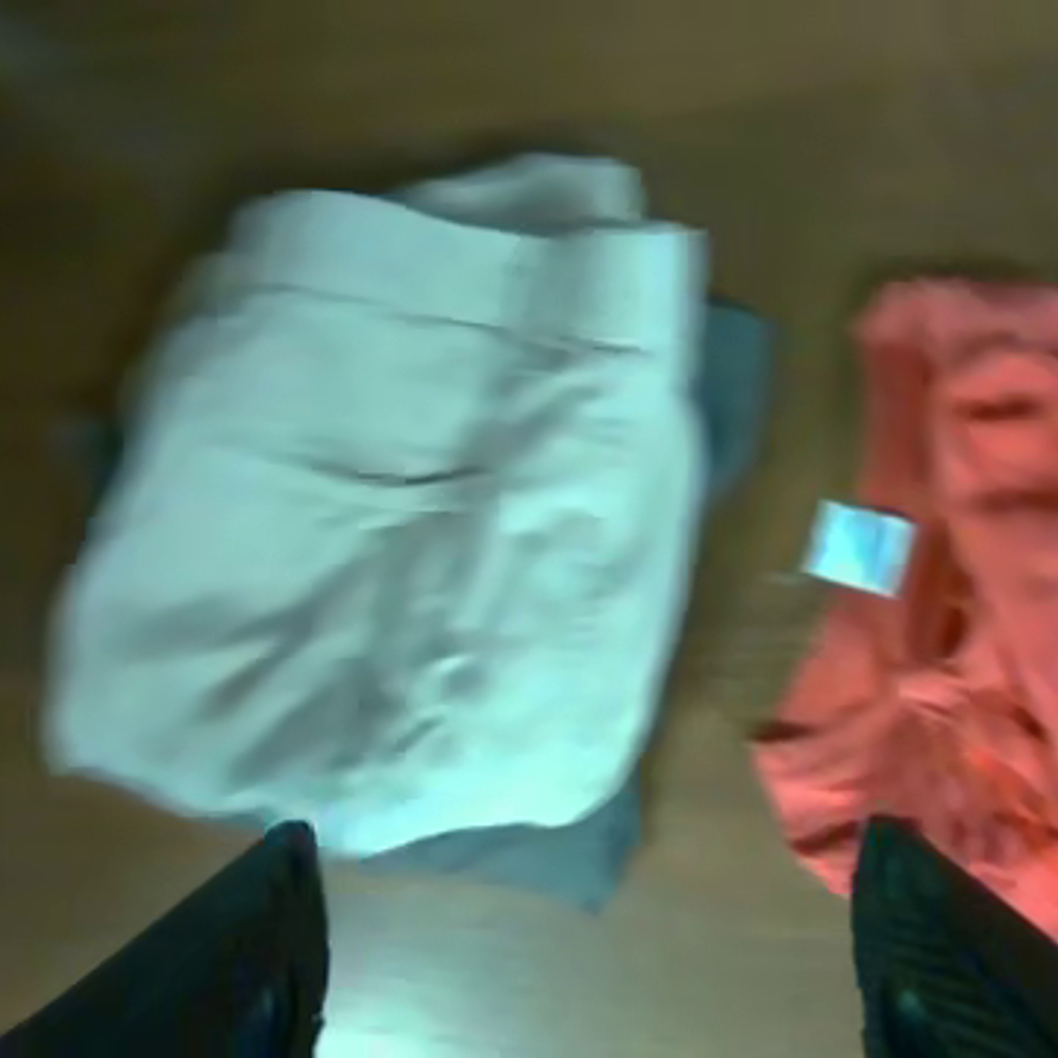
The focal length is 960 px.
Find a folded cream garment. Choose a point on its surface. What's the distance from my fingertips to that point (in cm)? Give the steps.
Where the fingertips would meet: at (586, 868), depth ~ 9.5 cm
Folded cream garment: at (389, 504), depth ~ 40.4 cm
Ahead = object depth - fingertip depth = 40.4 - 9.5 = 30.9 cm
Right of the fingertips ~ -8.6 cm
Down from the fingertips ~ -4.5 cm
Total distance = sqrt(ahead**2 + right**2 + down**2) = sqrt(30.9**2 + (-8.6)**2 + (-4.5)**2) = 32.4 cm
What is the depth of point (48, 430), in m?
0.54
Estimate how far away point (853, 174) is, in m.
0.41
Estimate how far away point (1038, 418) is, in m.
0.36
